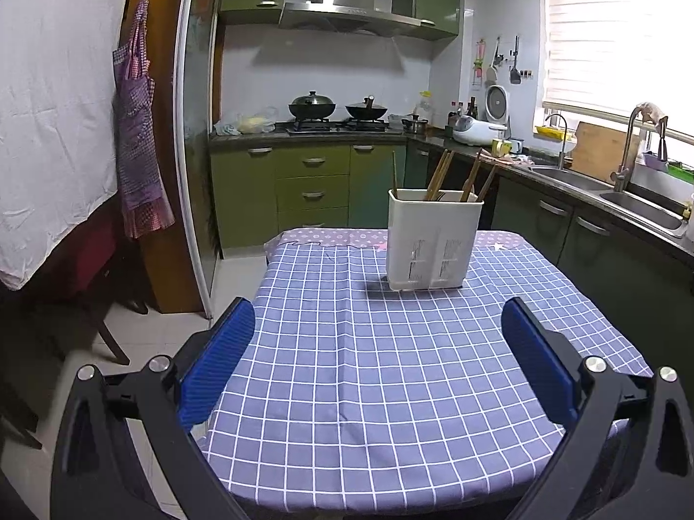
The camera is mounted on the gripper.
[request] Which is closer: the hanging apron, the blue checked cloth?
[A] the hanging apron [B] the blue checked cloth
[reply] B
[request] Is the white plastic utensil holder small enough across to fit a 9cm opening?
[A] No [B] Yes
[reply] A
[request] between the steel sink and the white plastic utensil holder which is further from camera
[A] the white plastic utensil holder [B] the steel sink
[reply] B
